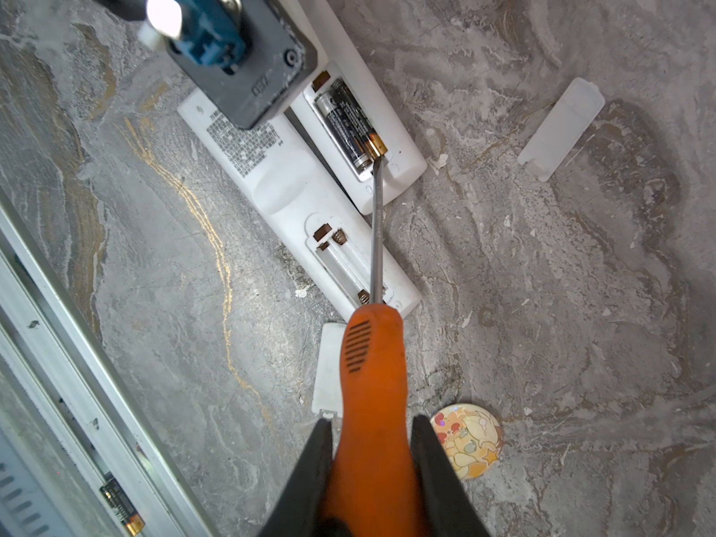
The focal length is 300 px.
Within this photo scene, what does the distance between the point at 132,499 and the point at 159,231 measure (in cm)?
19.3

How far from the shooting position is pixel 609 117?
19.0cm

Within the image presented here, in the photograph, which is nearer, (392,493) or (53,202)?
(392,493)

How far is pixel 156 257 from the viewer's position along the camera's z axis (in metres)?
0.209

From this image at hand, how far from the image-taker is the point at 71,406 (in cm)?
22.5

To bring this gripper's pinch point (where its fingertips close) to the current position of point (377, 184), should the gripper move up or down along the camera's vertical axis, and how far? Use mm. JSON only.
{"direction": "up", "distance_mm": 93}

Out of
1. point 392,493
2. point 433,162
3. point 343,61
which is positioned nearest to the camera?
point 392,493

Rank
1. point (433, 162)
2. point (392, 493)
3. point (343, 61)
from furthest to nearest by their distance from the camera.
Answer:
point (433, 162)
point (343, 61)
point (392, 493)

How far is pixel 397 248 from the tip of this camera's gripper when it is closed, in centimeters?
12.8

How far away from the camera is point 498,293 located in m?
0.207

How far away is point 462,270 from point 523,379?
0.293 ft

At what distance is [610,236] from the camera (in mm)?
200

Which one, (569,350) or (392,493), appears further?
(569,350)

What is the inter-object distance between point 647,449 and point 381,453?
274 mm

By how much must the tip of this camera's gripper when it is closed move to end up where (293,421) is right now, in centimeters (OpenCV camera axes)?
(-4.9, 5.6, 12.8)

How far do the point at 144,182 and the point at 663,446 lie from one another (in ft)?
1.352

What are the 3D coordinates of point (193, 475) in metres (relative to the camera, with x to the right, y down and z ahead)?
(-0.122, 0.145, 0.230)

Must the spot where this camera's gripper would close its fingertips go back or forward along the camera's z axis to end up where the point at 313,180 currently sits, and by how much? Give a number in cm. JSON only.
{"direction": "forward", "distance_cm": 8.5}

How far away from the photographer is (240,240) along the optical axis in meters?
0.206

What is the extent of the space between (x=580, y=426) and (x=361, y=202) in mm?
223

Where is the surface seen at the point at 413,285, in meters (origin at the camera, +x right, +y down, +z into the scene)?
(0.035, 0.010, 0.191)

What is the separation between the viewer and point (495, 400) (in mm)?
218

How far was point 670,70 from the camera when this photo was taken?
185mm

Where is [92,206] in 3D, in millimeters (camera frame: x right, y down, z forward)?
(-177, -39, 205)

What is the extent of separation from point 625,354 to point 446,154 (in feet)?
0.612

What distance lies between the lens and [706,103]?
0.188 metres

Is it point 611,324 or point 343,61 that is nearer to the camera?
point 343,61
